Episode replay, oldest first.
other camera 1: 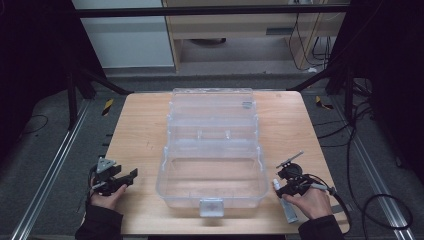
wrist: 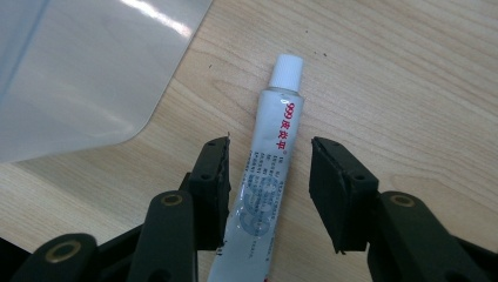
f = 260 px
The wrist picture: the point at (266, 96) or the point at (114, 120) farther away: the point at (114, 120)
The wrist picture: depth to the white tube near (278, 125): 11.7 centimetres
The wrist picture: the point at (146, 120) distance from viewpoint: 13.9 centimetres
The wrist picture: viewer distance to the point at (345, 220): 7.3 centimetres
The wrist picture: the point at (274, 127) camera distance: 11.7 centimetres
